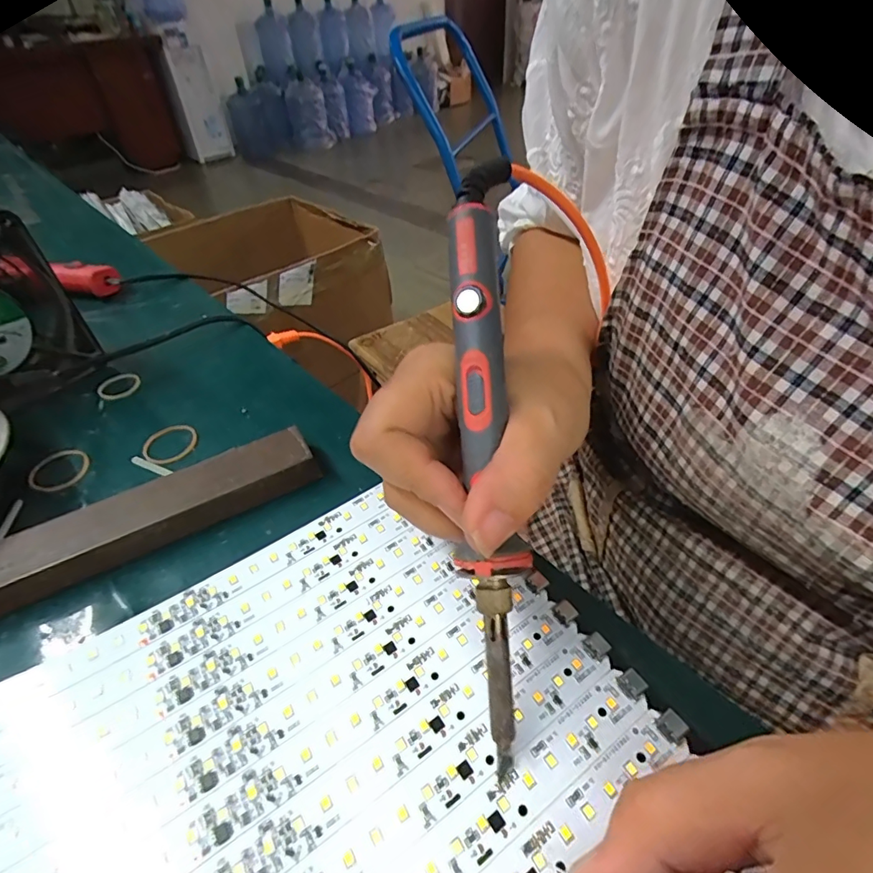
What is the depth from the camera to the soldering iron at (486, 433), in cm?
17.6
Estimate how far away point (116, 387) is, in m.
0.354
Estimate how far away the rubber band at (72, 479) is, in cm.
29.9
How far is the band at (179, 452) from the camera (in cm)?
31.1
